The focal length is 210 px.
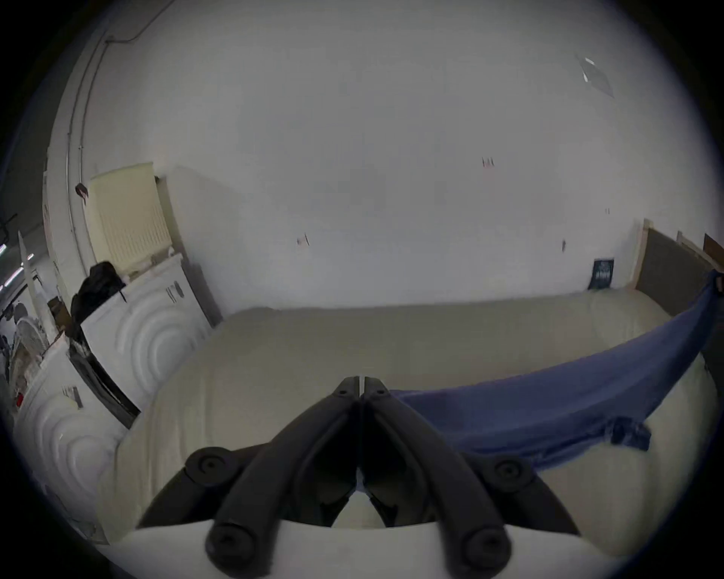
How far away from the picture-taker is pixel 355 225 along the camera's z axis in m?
0.659

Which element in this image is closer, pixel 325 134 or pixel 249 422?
pixel 249 422

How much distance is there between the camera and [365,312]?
2.393 ft

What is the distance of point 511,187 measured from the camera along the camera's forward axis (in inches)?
19.99

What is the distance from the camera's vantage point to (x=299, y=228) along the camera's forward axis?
692mm

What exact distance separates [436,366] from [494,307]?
32.7 cm

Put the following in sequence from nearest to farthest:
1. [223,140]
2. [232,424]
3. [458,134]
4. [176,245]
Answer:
[232,424], [458,134], [223,140], [176,245]

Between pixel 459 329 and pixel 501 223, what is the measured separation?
36.5 cm

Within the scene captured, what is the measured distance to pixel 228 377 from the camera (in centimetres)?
50.2

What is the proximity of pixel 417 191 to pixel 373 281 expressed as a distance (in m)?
0.332

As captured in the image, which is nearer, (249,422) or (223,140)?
(249,422)

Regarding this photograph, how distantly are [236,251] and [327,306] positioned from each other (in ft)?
1.475

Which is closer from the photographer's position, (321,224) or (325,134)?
(325,134)

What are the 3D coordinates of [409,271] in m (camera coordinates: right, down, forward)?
(0.155, -0.063, 0.701)

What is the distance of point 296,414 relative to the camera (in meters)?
0.391

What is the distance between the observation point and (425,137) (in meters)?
0.494

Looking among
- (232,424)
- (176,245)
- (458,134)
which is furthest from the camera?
(176,245)

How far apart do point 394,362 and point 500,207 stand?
560mm

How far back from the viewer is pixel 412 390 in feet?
1.333

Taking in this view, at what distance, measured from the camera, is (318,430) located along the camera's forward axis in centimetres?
6.5

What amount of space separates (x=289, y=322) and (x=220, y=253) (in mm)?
462

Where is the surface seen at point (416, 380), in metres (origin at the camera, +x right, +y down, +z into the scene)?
(0.117, 0.198, 0.434)

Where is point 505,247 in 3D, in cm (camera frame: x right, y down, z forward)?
(47.3, -14.3, 60.1)
